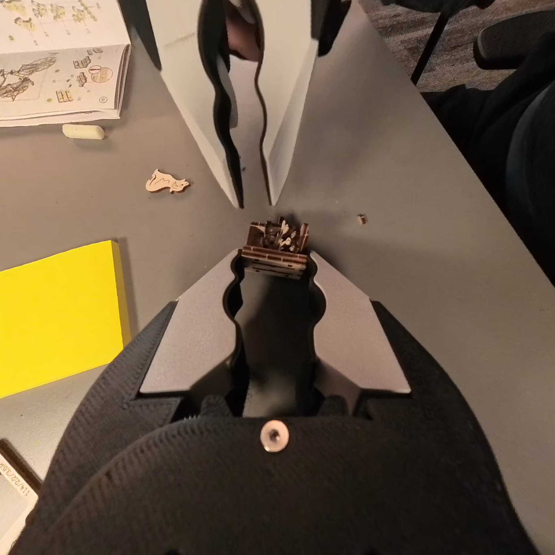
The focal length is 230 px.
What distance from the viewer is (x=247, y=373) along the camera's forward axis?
0.13 m

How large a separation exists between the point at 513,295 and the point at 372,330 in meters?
0.13

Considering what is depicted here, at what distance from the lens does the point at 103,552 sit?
3.6 centimetres

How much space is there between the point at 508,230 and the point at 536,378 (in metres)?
0.09

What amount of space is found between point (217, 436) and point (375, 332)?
58mm

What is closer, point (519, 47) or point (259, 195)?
point (259, 195)

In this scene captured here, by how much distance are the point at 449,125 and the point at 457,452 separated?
0.38m

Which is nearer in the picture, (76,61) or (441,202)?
(441,202)

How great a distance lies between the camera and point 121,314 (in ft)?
0.46

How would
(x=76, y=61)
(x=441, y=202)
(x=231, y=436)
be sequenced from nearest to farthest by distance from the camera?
(x=231, y=436) < (x=441, y=202) < (x=76, y=61)

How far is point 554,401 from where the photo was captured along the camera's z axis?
4.97 inches

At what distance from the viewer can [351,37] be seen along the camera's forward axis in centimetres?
21.4

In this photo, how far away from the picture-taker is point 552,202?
0.645 ft

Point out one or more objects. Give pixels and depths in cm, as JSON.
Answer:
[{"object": "grey table", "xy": [405, 285], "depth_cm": 14.7}, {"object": "white stick", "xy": [83, 131], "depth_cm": 18.0}, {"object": "small brown wooden box-like model", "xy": [275, 244], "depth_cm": 13.5}, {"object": "instruction booklet", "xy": [60, 75], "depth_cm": 19.6}]

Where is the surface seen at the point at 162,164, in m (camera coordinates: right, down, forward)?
(-0.088, -0.087, 0.179)

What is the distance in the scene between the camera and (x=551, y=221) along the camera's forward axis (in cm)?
19.9

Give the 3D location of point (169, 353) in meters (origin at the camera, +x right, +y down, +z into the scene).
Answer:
(-0.034, 0.024, 0.072)

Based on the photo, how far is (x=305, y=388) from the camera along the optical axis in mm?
132
